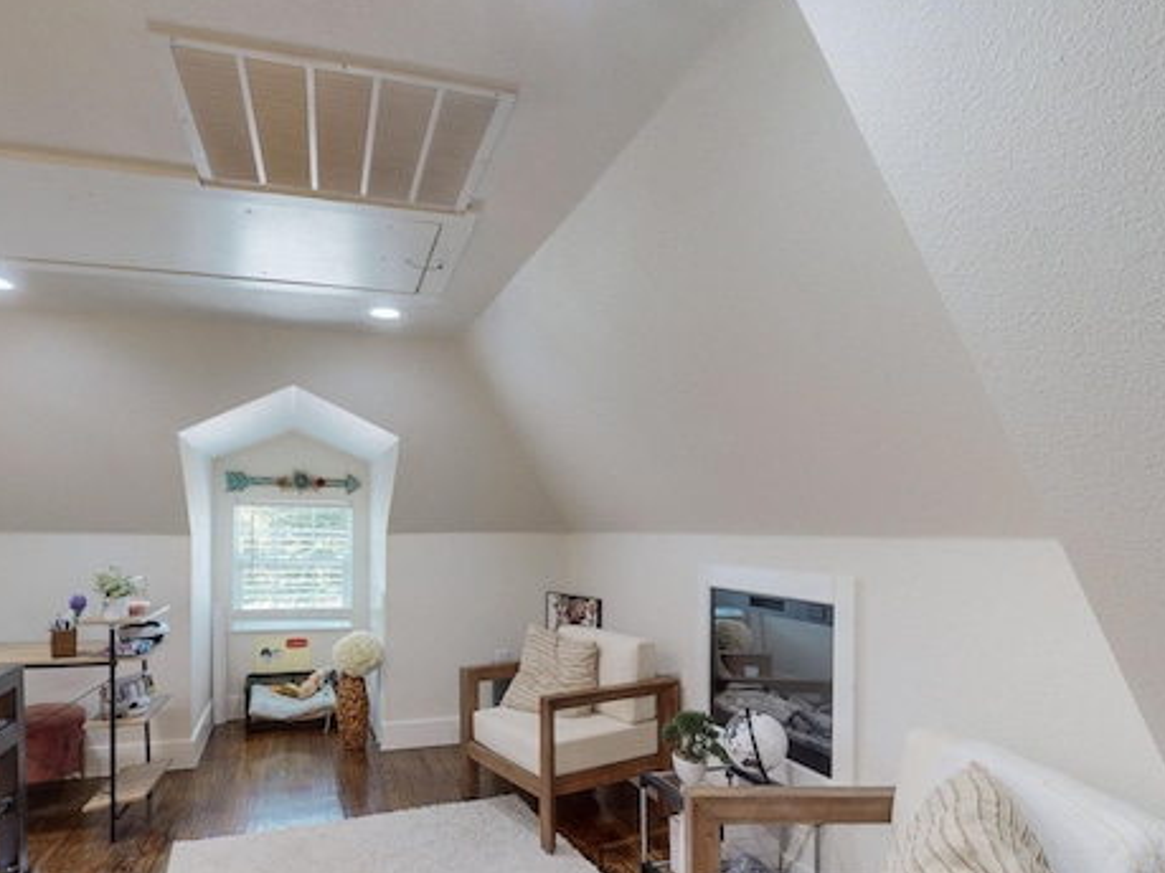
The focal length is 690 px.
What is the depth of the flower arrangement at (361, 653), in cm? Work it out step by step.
Endpoints: (332, 652), (384, 652)
Actual size ≈ 31.6 cm
Size in the image = 384 − 332 = 52 px
Distance from the camera = focal length × actual size ÷ size in the image = 690 × 31.6 ÷ 52 = 419.3 cm
